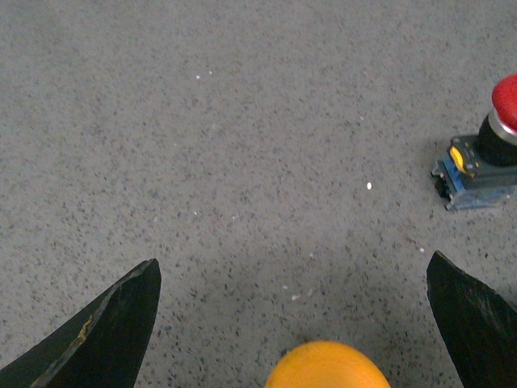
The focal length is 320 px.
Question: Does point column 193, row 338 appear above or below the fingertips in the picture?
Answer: below

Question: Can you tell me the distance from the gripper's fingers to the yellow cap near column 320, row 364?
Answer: 1.1 in

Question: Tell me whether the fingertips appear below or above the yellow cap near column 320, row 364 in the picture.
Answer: above

